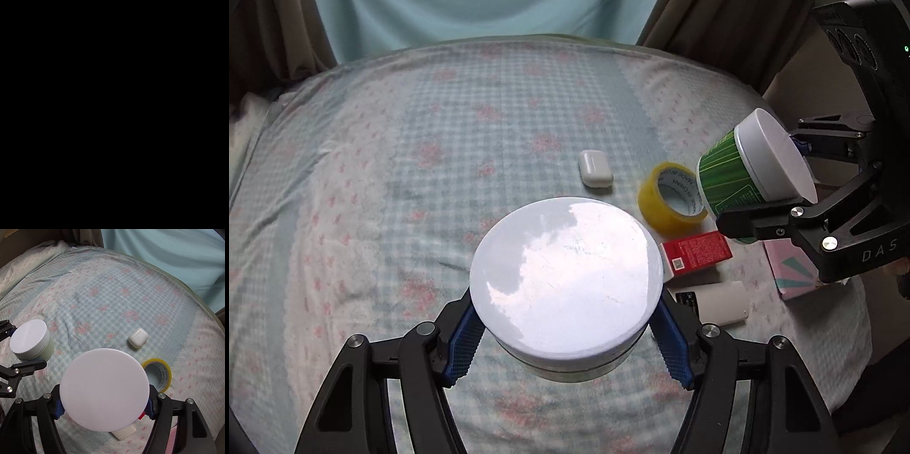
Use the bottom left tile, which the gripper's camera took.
- Between the white lid at column 104, row 388 and the yellow tape roll at column 163, row 376, which is nearer the lens? Answer in JSON.
- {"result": "white lid"}
- If I'm looking through this camera, how far away is the white earbud case at column 138, row 337? Use millimeters. Answer in JSON.
- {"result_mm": 268}
- Checking: how far is the spot at pixel column 145, row 330 from my camera right now? Use millimeters. Answer in JSON.
- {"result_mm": 285}
- Tell me if the small white case at column 124, row 434 is beyond 85 mm from the camera. Answer in JSON.
- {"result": true}
- Which one is more in the foreground, the spot at pixel column 113, row 412 or the spot at pixel column 167, row 301? Answer in JSON.
- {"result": "spot at pixel column 113, row 412"}
